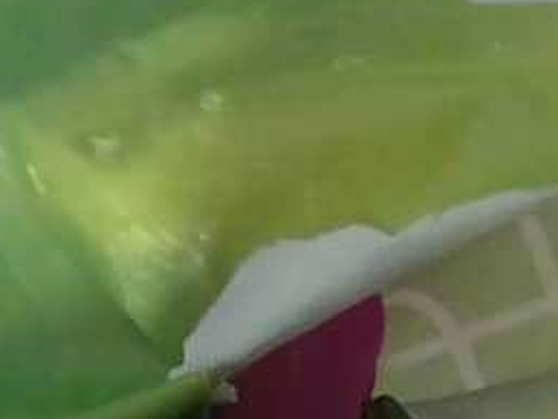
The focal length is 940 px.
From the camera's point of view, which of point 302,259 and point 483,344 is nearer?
point 302,259

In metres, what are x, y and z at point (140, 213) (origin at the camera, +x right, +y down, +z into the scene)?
(-0.016, 0.001, 0.112)

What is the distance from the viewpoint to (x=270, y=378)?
0.399 ft

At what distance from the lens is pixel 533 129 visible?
10.9 cm

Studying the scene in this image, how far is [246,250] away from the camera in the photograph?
0.362ft

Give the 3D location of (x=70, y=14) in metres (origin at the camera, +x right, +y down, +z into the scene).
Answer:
(-0.026, -0.025, 0.123)

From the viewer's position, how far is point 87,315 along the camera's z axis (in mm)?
117

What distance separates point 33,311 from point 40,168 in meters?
0.019

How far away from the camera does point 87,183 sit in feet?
0.374

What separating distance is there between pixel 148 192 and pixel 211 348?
2.0 cm

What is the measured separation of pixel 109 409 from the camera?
0.111 metres

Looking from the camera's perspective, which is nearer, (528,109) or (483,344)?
(528,109)

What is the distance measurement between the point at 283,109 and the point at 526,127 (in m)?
0.028

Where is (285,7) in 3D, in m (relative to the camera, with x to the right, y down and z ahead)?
(0.001, -0.024, 0.118)

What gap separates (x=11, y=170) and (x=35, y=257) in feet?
0.036

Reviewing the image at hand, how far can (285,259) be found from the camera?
10.9 cm

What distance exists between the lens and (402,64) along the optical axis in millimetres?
114

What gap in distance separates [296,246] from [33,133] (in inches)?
1.40

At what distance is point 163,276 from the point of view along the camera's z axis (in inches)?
4.38
